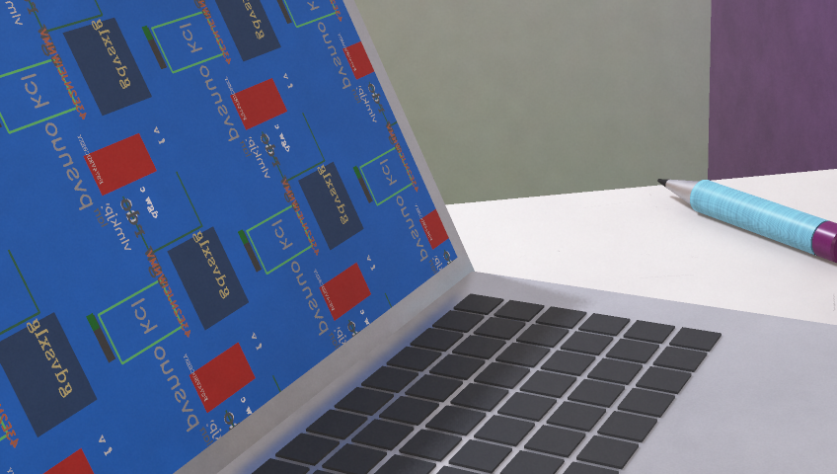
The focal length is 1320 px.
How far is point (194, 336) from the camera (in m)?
0.451
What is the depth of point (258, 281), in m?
0.483
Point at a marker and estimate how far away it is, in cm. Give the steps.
Pixel: (759, 215)
Edges: (744, 229), (756, 196)
Size in the image = sqrt((756 - 744)**2 + (229 - 196)**2) = 35 px
Real size ~ 1.7 cm
Distance = focal length * real size / size in the image = 1320 * 1.7 / 35 = 64.1 cm
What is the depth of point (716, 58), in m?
2.233
